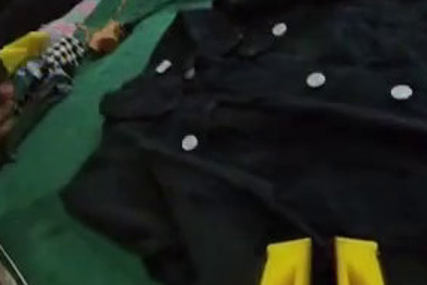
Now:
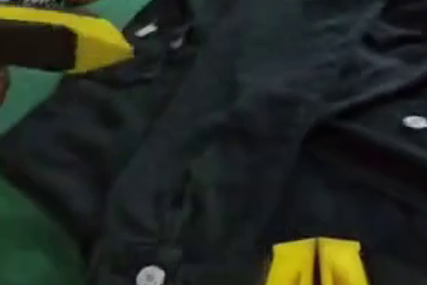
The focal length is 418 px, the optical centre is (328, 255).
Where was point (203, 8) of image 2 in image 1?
[203, 33]
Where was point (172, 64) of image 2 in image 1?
[189, 93]
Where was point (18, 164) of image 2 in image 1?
[87, 209]
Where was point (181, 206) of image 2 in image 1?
[216, 216]
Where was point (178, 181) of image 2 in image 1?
[210, 196]
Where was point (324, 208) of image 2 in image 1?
[330, 191]
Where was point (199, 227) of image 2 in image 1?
[232, 230]
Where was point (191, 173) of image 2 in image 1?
[220, 187]
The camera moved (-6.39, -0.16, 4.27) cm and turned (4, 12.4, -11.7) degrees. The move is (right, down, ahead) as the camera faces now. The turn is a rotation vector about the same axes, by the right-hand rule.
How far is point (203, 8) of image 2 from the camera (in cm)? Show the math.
In image 1: (203, 33)
Lens distortion: too large to triangulate
Estimated depth ≈ 47.7 cm
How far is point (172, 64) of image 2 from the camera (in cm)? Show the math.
In image 1: (189, 93)
Lens distortion: too large to triangulate
Estimated depth ≈ 42.7 cm
